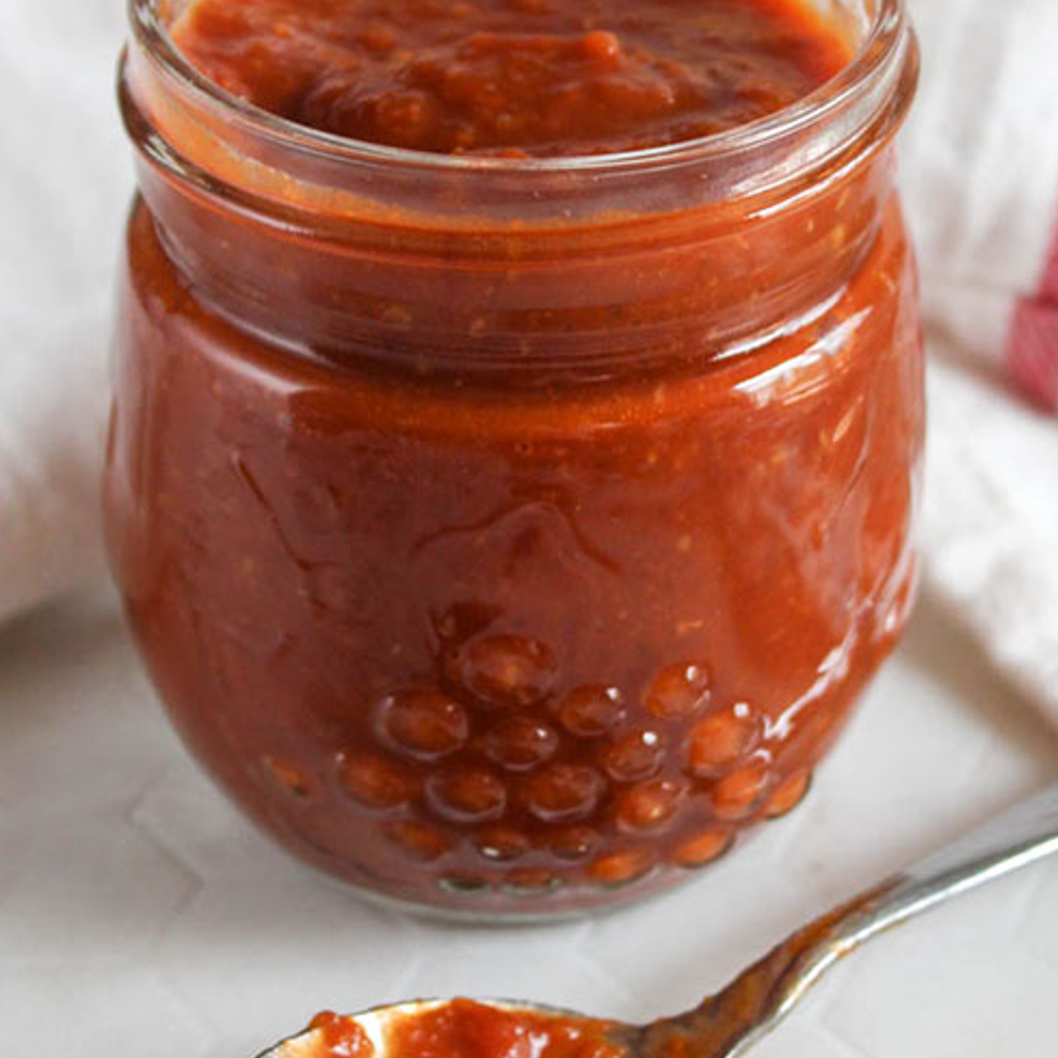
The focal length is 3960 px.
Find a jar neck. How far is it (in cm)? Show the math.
Pixel: (522, 275)
Endpoints: (184, 282), (860, 262)
Apparent size = √((860 − 184)² + (282 − 262)²) = 676 px
Physical size ≈ 5.6 cm
Distance = focal length × physical size ÷ apparent size = 3960 × 5.6 ÷ 676 = 32.8 cm
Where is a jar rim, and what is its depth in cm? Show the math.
Pixel: (550, 169)
Endpoints: (128, 14), (907, 33)
Apparent size = √((907 − 128)² + (33 − 14)²) = 779 px
Physical size ≈ 6.6 cm
Distance = focal length × physical size ÷ apparent size = 3960 × 6.6 ÷ 779 = 33.6 cm
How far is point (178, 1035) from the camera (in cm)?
35.4
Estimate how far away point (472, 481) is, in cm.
32.6
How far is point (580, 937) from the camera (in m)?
0.367
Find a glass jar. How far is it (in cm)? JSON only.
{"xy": [513, 418], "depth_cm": 32.6}
